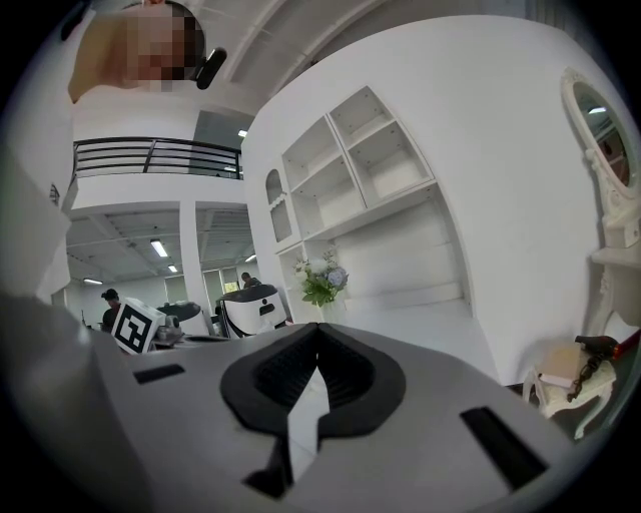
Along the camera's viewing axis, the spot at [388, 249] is 0.808 m out.
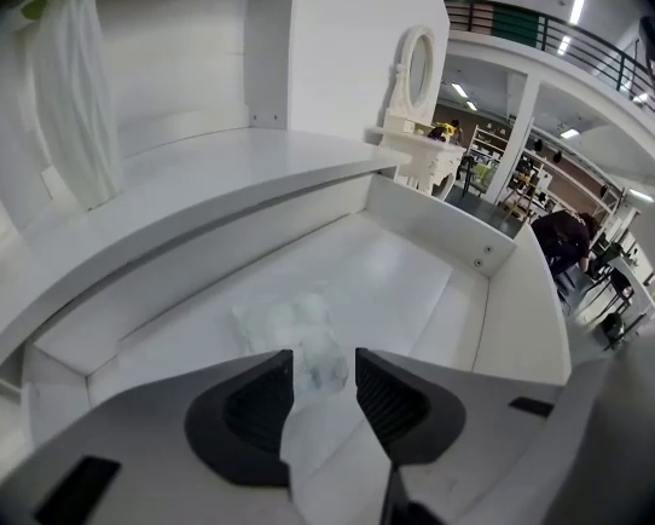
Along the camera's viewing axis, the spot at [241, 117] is 0.504 m out.
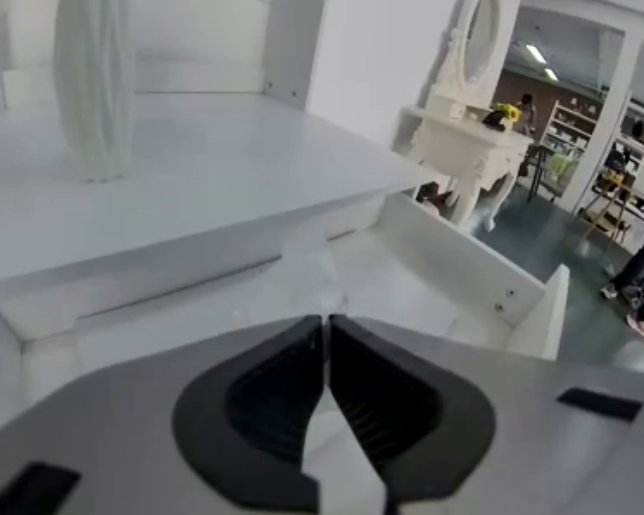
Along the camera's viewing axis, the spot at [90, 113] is 0.148 m out.
